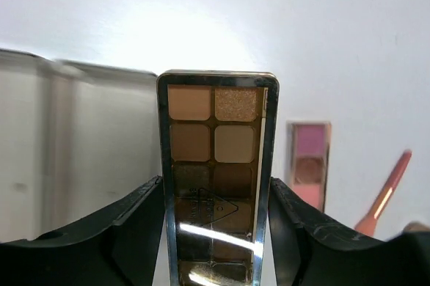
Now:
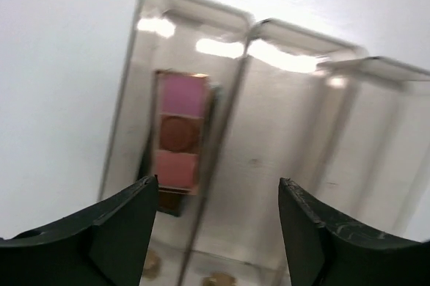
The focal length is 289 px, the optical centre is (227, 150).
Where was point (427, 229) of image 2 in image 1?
hidden
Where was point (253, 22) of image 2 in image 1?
out of view
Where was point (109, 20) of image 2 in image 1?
out of view
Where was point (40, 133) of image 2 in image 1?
out of view
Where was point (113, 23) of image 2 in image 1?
out of view
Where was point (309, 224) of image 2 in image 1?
on the gripper
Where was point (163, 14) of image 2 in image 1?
out of view
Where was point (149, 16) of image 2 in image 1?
out of view
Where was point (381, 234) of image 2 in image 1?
on the gripper
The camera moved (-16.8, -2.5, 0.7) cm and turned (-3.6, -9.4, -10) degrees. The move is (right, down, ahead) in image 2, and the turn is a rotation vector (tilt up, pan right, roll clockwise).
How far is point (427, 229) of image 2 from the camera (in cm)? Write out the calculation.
Match in image 1: hidden, so can't triangulate
Depth by eye ~ 30.2 cm
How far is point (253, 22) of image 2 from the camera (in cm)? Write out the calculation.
Match in image 1: out of view, so can't triangulate
Depth by eye ~ 24.9 cm
